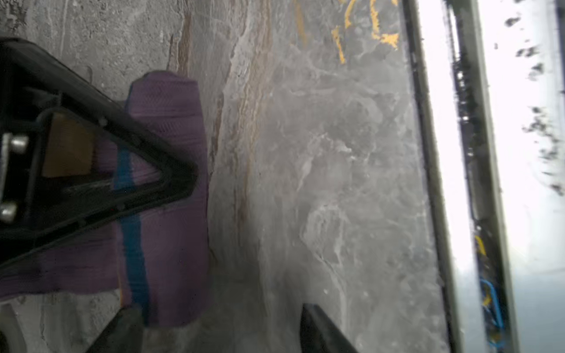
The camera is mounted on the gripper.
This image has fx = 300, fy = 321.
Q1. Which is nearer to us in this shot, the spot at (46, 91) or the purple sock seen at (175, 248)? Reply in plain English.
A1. The nearer to the camera, of the spot at (46, 91) and the purple sock seen at (175, 248), is the spot at (46, 91).

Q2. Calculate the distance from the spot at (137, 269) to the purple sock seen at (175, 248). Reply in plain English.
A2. The spot at (137, 269) and the purple sock seen at (175, 248) are 18 millimeters apart.

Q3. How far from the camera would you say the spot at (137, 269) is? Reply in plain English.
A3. The camera's distance to the spot at (137, 269) comes out to 117 millimeters.

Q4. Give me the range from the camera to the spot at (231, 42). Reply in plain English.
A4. The z-distance from the camera to the spot at (231, 42) is 132 millimeters.

